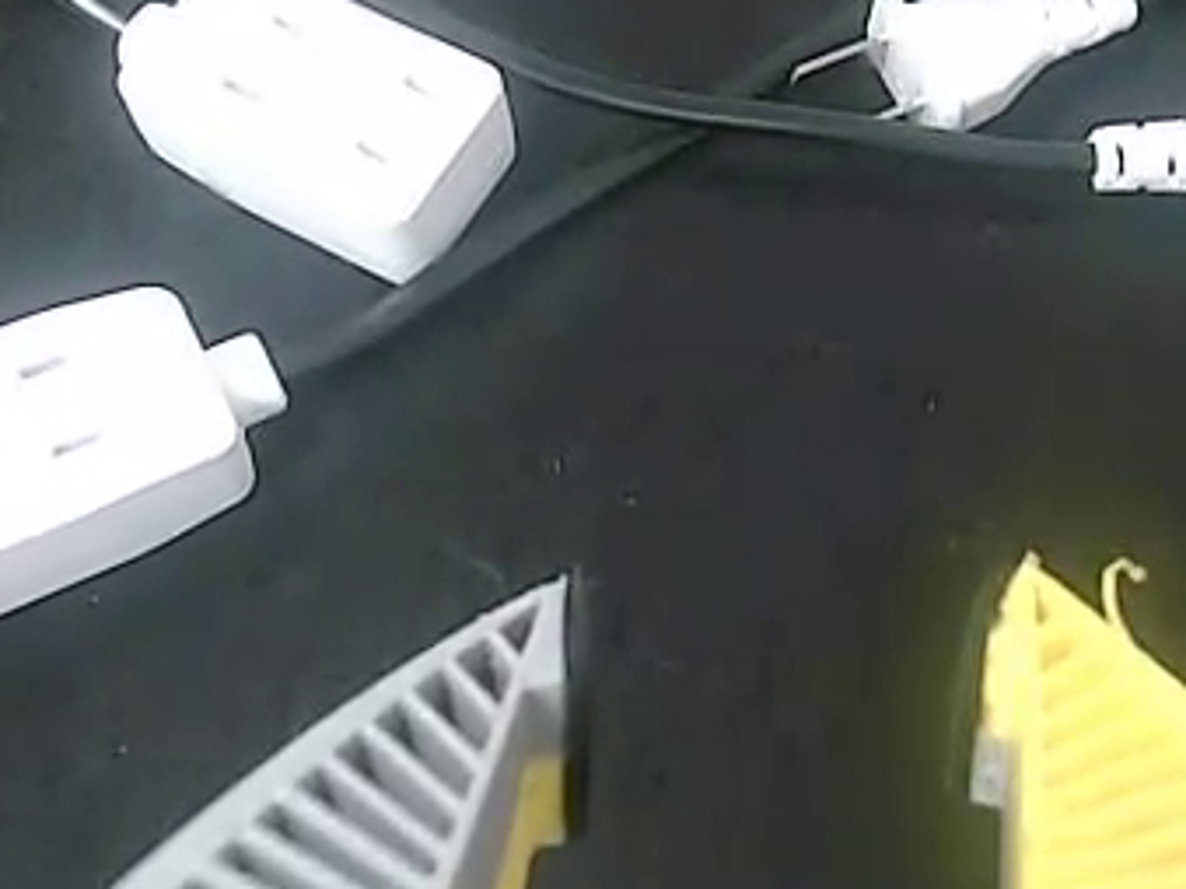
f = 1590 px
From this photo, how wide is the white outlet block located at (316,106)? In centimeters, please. around 3.2 centimeters
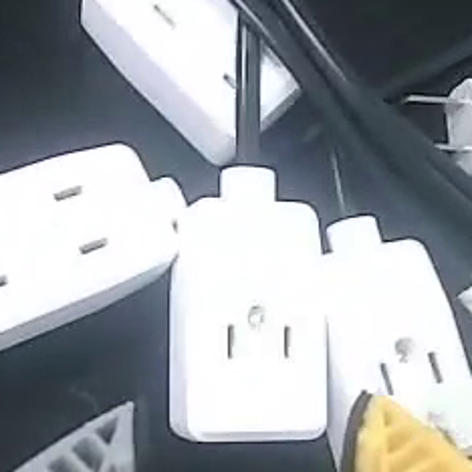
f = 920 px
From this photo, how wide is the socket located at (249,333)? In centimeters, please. around 3.0 centimeters
